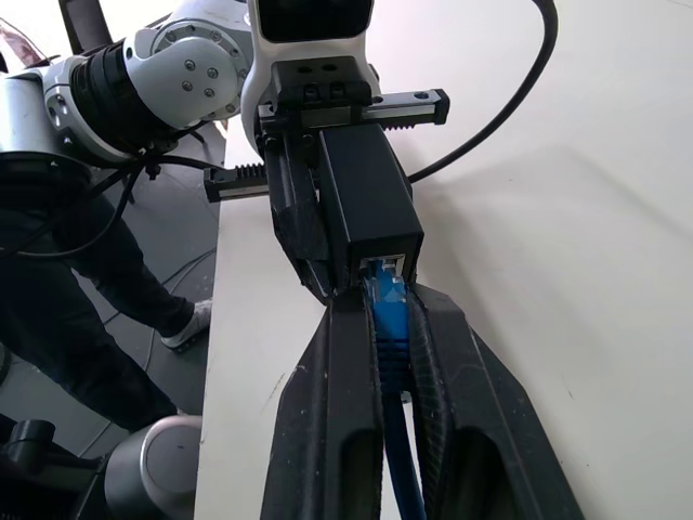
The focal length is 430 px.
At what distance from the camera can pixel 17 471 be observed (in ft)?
1.292

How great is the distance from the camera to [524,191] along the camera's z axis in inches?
9.74

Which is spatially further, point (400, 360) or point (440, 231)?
point (440, 231)

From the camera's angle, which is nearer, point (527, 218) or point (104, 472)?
point (527, 218)

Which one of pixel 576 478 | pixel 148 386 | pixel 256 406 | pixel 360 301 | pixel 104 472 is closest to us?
pixel 360 301

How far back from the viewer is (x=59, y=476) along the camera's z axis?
1.379 ft

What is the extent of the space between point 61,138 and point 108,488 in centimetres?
27.3

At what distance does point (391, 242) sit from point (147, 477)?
0.333 metres

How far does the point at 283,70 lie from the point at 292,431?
136mm

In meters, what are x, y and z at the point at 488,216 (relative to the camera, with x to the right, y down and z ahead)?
(0.085, -0.025, 0.244)

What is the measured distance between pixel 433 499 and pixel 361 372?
0.023 meters

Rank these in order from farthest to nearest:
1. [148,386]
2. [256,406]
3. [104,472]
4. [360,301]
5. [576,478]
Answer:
[148,386]
[104,472]
[256,406]
[576,478]
[360,301]

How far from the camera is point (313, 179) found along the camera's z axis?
5.49 inches

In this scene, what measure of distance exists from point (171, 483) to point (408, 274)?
326mm

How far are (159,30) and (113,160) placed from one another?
8.5cm

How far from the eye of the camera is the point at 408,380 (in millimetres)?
83

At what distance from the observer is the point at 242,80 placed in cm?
22.9

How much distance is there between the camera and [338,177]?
115 millimetres

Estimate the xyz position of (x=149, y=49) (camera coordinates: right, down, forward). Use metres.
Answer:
(-0.102, -0.112, 0.225)

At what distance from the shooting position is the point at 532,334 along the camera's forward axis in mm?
193

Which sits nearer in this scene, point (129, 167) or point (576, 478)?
point (576, 478)

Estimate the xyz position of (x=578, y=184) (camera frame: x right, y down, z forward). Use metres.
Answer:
(0.134, -0.042, 0.238)

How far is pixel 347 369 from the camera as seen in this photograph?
6.5cm
